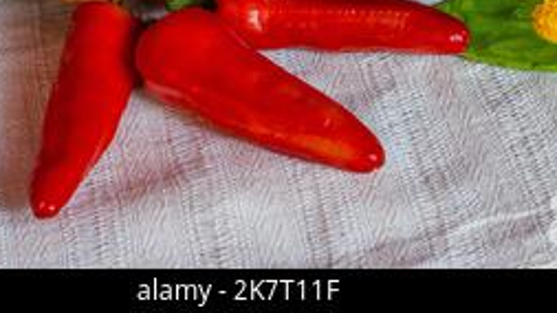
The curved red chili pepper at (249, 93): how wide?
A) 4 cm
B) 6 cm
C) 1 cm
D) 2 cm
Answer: A
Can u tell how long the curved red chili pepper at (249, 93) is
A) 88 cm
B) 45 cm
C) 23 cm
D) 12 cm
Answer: D
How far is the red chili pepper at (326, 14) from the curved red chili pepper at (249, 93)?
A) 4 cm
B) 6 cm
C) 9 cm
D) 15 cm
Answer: B
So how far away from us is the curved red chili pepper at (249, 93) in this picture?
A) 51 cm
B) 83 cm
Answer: B
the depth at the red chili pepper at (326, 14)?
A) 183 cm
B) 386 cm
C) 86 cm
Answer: C
